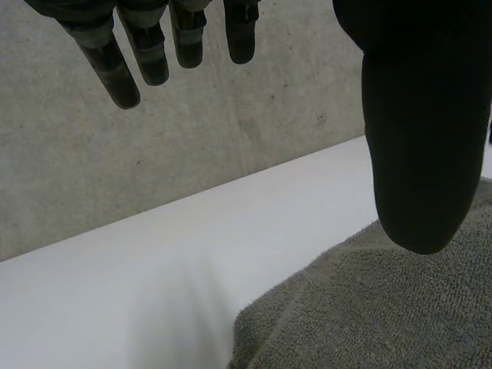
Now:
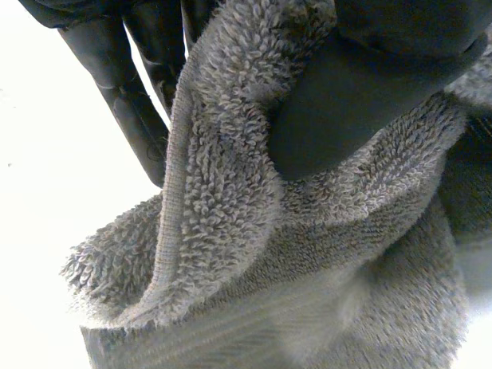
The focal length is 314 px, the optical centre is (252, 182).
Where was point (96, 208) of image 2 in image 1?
[204, 213]
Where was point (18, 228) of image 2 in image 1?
[136, 217]
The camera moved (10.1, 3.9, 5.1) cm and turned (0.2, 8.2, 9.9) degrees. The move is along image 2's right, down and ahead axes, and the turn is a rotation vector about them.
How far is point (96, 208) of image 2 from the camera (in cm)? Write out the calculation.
Same point in image 1: (204, 213)
Lens distortion: small
With the camera's turn undone = (204, 213) rotated by (-0.2, -8.2, -9.9) degrees = (163, 227)
Parallax in x = 163 - 96 = 67 px
Pixels from centre = 163 - 252 = -89 px
Depth = (focal length * move right - pixels from centre * move ahead) / parallax = (314 * 10.1 - (-89) * 5.1) / 67 = (3171.4 - (-453.9)) / 67 = 3625.3 / 67 = 54.1 cm
